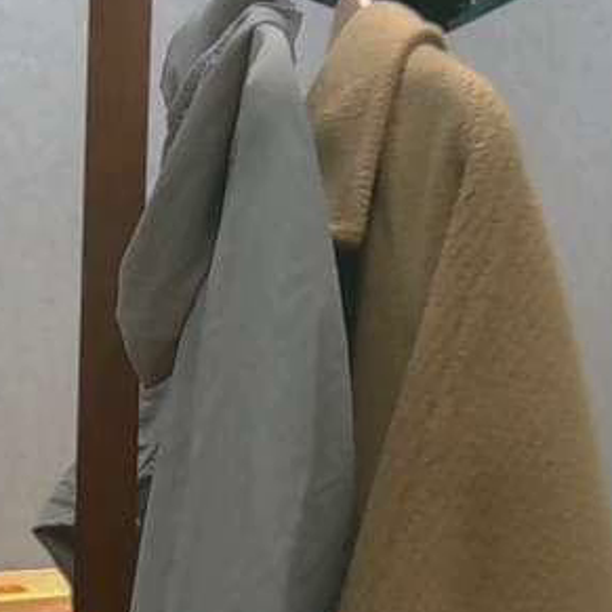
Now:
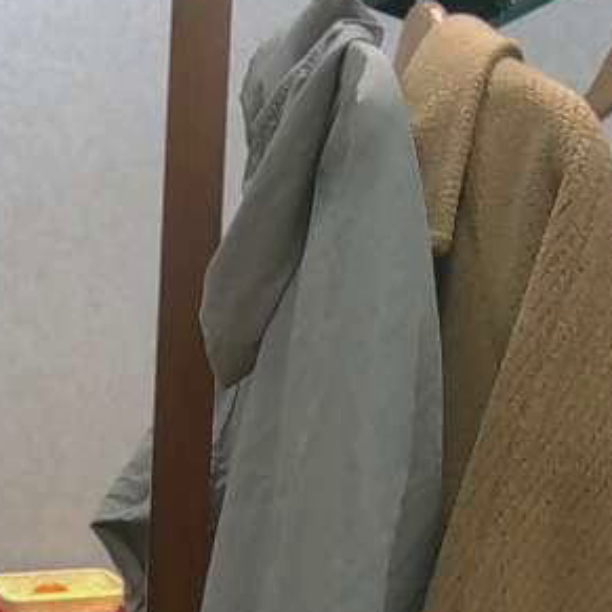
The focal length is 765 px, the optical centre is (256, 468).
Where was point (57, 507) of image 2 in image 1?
[15, 508]
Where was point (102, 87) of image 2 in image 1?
[58, 83]
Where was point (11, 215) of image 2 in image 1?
out of view
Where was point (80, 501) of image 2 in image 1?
[39, 501]
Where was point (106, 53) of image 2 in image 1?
[62, 49]
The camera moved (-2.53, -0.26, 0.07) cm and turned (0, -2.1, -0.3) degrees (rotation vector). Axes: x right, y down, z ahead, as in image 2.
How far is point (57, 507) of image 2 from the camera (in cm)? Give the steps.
Same point in image 1: (15, 508)
Lens distortion: small
Without the rotation = (15, 508) rotated by (0, 2.1, 0.3) degrees = (45, 506)
Disparity in x = 45 - 57 = -12 px
Pixels from centre = 45 - 256 = -211 px
Depth = (focal length * move right - pixels from centre * move ahead) / disparity = (765 * (-2.53) - (-211) * 0.07) / (-12) = (-1935.45 - (-14.77)) / (-12) = -1920.68 / (-12) = 160.1 cm
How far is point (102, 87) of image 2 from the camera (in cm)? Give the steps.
Same point in image 1: (58, 83)
Lens distortion: small
Without the rotation = (58, 83) rotated by (0, 2.1, 0.3) degrees = (90, 85)
Disparity in x = 90 - 102 = -12 px
Pixels from centre = 90 - 256 = -166 px
Depth = (focal length * move right - pixels from centre * move ahead) / disparity = (765 * (-2.53) - (-166) * 0.07) / (-12) = (-1935.45 - (-11.62)) / (-12) = -1923.83 / (-12) = 160.3 cm
